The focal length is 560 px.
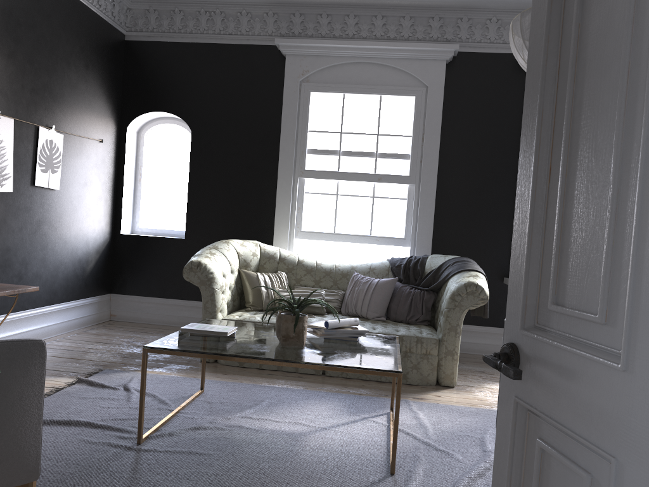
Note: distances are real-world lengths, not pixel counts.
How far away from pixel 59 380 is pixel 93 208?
2710mm

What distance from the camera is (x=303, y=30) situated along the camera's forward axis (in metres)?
6.61

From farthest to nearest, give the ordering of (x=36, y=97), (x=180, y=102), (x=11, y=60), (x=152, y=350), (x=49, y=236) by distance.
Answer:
(x=180, y=102)
(x=49, y=236)
(x=36, y=97)
(x=11, y=60)
(x=152, y=350)

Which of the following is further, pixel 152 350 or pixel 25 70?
pixel 25 70

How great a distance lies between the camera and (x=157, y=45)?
6.87 metres

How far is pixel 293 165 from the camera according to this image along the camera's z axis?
6.58m

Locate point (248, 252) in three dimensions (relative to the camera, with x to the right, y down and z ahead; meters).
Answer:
(-0.80, -0.03, 5.91)

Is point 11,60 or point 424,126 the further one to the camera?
point 424,126

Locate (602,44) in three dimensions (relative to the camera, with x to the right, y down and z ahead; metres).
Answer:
(0.57, -0.43, 1.16)

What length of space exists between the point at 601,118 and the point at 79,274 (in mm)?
6139

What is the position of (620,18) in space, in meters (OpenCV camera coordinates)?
(0.58, -0.46, 1.10)

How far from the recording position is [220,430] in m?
3.47

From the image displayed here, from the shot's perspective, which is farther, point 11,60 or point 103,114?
point 103,114

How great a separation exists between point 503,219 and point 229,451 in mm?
4459

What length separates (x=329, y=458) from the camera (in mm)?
3172

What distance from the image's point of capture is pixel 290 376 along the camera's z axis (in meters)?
4.92

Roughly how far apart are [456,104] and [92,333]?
4.83m

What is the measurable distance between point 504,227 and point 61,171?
4.86m

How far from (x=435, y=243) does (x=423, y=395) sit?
7.78 ft

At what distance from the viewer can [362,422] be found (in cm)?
383

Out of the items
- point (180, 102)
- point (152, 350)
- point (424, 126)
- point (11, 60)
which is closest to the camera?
point (152, 350)

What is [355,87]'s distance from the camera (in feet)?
21.3

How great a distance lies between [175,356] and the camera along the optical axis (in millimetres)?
5336
